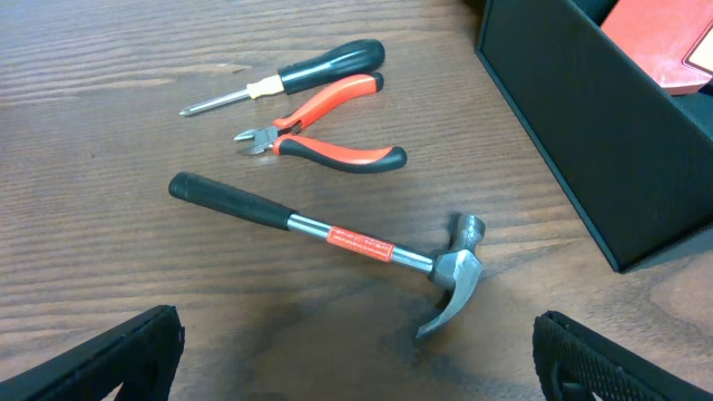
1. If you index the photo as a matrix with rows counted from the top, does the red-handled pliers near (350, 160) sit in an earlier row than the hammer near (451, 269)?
yes
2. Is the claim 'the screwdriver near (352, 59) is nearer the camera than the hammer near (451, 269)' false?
yes
